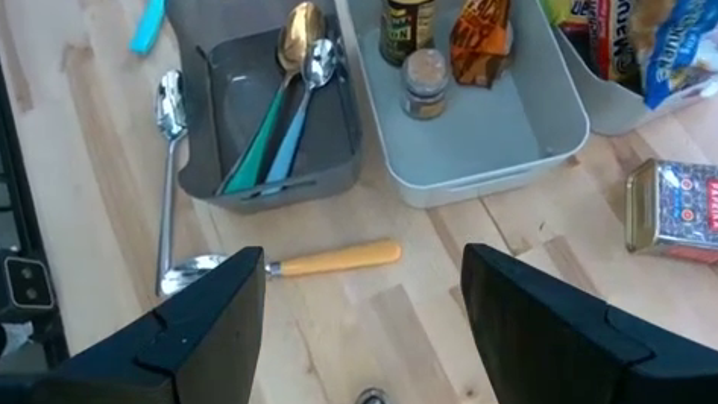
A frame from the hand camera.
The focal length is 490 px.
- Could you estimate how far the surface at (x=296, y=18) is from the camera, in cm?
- Approximately 43.0 cm
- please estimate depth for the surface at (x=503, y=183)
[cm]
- Approximately 37.1 cm
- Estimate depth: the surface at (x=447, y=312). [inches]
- Approximately 15.3 in
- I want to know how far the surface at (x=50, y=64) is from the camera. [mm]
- Approximately 478 mm
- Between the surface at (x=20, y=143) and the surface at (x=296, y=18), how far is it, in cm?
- Approximately 29.4 cm
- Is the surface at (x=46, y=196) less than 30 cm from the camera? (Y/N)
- N
